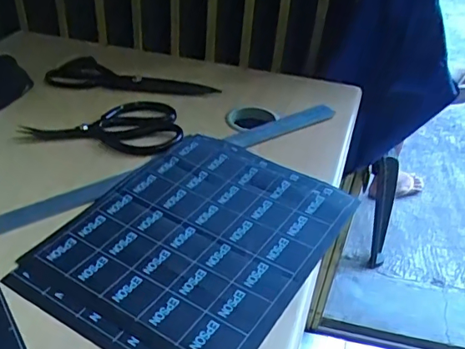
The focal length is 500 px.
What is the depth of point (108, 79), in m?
0.679
